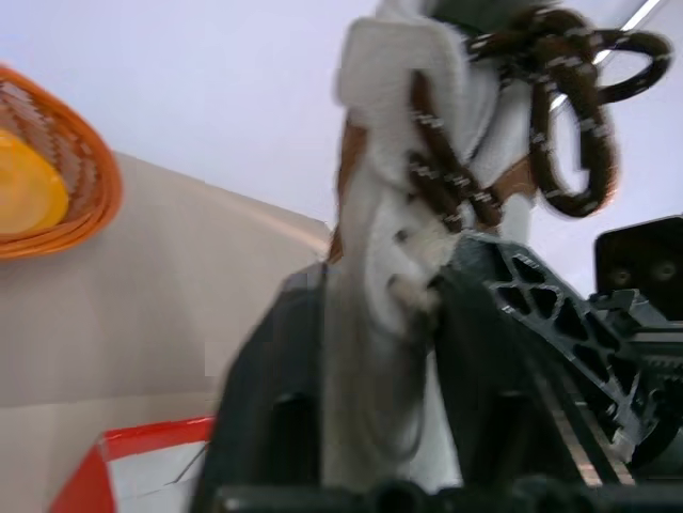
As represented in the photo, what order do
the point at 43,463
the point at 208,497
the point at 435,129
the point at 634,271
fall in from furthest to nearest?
the point at 43,463, the point at 634,271, the point at 435,129, the point at 208,497

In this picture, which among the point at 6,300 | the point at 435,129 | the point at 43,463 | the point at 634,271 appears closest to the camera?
the point at 435,129

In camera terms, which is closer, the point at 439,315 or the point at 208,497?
the point at 208,497

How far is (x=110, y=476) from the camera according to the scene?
0.191 metres

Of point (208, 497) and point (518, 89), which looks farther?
point (518, 89)

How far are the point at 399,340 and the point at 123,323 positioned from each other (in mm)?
344

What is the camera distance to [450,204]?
0.310 feet

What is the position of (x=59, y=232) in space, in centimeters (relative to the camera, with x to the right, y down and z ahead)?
(-20.1, -1.6, 29.6)

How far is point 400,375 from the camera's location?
8.3cm

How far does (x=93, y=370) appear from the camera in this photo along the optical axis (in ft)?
1.014

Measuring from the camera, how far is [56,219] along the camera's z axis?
345 millimetres

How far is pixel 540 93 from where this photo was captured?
0.087m

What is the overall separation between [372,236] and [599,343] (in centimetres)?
6.6

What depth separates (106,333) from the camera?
1.115ft

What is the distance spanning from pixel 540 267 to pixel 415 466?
6.1cm

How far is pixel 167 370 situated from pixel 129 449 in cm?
14.2

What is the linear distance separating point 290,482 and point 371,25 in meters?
0.088

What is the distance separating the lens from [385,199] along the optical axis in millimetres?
90

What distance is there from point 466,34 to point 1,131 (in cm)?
44.0

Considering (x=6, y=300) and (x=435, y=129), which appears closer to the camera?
(x=435, y=129)

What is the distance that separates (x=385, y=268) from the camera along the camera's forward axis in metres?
0.085

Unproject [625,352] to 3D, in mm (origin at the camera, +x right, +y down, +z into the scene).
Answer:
(75, 25, 108)

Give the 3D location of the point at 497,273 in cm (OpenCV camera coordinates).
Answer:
(3.6, 0.4, 9.6)
